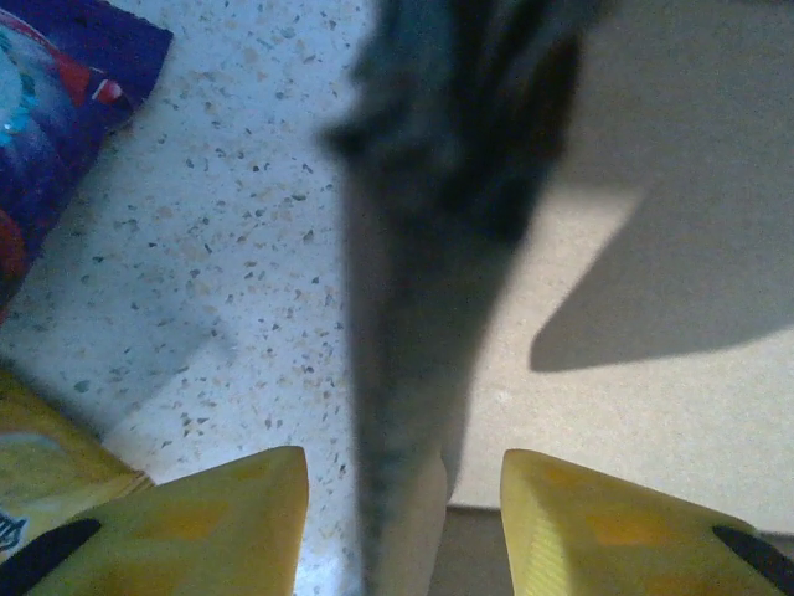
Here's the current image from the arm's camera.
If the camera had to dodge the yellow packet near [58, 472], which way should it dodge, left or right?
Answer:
right
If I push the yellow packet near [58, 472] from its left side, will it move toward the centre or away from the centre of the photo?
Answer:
toward the centre
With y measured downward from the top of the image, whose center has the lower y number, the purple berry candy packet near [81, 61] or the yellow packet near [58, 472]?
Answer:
the purple berry candy packet
